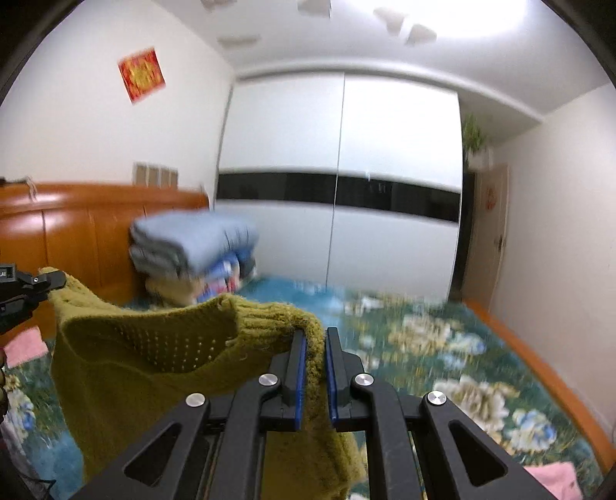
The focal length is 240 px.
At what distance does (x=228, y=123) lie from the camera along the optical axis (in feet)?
6.018

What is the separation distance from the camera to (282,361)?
9.4 cm

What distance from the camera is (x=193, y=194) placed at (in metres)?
1.565

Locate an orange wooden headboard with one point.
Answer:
[77,235]

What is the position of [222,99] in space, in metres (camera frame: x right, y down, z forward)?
(-0.853, -1.644, 1.714)

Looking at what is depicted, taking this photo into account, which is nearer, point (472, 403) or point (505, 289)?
point (472, 403)

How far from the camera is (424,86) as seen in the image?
4.745ft

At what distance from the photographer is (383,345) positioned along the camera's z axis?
0.914 m

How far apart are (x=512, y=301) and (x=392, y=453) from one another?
311.2 cm

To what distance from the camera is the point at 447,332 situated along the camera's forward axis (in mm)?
1042

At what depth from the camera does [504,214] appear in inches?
89.84

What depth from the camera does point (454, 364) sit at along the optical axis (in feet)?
2.470

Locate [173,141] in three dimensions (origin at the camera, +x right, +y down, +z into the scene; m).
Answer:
(-1.002, -0.939, 1.323)

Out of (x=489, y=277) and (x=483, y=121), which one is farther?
(x=489, y=277)

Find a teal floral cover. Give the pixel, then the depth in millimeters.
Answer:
(442, 346), 894 millimeters

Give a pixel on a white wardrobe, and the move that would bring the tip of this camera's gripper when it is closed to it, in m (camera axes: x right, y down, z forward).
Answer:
(338,173), offset (0.216, -0.814, 1.651)

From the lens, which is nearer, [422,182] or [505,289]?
[422,182]

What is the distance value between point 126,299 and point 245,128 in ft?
5.631

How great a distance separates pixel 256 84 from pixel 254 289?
193.0 cm

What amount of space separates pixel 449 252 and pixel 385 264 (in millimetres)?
574

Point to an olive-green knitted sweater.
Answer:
[146, 358]
